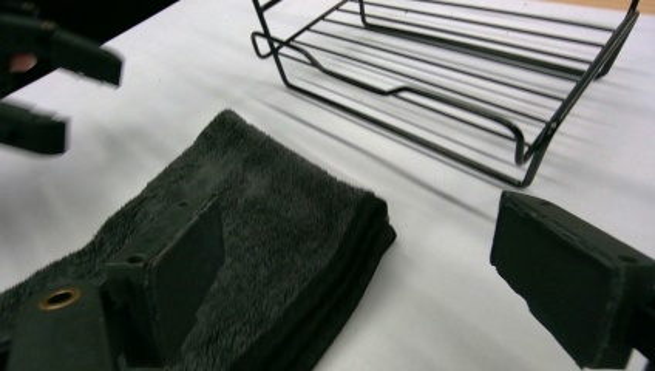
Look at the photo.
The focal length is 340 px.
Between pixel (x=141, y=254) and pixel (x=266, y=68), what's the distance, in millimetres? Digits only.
273

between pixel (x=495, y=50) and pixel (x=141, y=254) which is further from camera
pixel (x=495, y=50)

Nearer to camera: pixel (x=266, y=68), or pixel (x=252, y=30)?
pixel (x=266, y=68)

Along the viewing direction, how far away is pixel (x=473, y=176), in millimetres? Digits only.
191

